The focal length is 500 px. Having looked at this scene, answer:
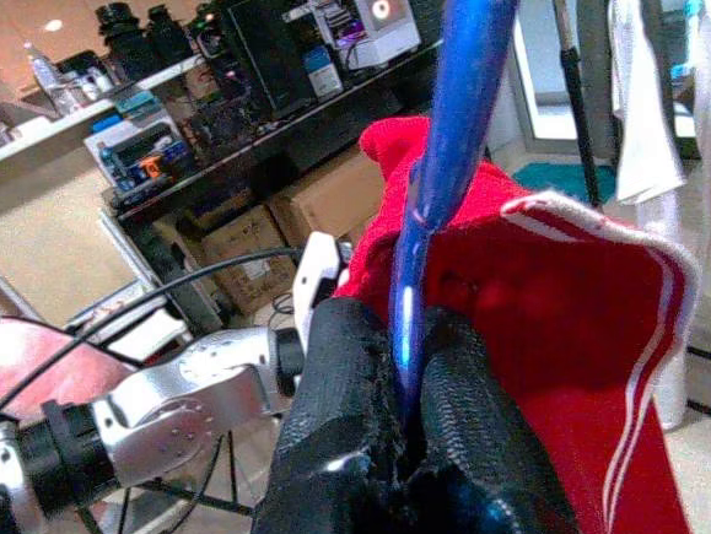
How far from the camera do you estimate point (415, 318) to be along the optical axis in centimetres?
7.6

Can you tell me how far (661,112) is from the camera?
762 millimetres

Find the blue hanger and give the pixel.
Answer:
[448,163]

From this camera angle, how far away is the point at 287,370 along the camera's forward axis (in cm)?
31.4

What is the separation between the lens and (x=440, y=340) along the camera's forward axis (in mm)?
76

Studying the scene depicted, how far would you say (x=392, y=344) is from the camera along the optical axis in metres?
0.08

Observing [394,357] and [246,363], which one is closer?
[394,357]

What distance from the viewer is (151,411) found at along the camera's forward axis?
288 millimetres

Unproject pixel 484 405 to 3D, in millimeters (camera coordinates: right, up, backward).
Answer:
(16, -18, -64)

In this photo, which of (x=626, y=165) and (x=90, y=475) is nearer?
(x=90, y=475)

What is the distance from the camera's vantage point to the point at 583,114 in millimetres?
834

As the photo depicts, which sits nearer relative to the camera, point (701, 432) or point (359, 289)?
point (359, 289)

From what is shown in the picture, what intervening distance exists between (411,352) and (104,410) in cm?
28.3

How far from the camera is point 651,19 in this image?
788 millimetres

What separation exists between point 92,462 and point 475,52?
0.30 m

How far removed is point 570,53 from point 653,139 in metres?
0.19

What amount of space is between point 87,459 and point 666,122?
2.825 ft

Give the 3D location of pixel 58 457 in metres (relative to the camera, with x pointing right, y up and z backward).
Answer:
(-0.163, -0.105, -0.270)
